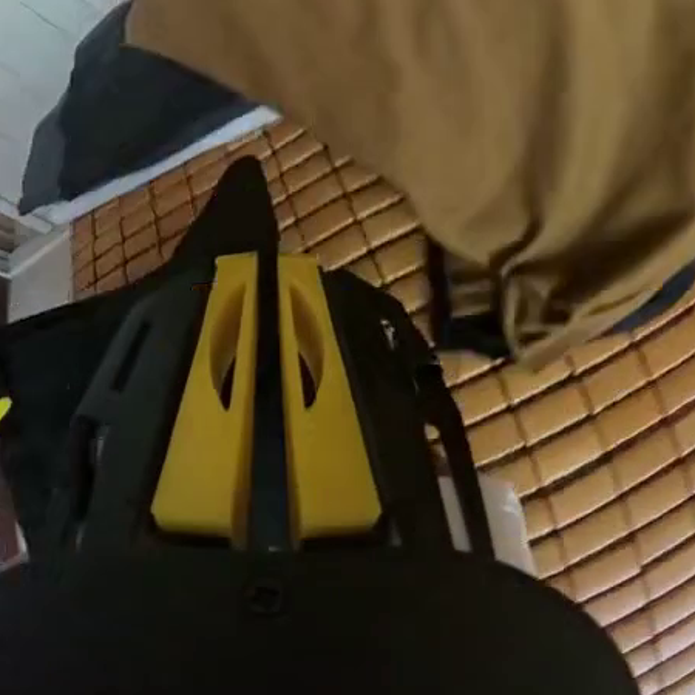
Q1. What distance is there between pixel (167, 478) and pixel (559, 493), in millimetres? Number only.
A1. 204

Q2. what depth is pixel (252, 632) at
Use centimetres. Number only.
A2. 4.7

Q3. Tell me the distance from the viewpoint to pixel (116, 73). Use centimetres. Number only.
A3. 27.8

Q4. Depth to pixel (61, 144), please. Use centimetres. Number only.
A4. 30.9

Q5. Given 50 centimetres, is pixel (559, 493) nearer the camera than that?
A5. Yes.

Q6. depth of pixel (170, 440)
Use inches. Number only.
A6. 2.8

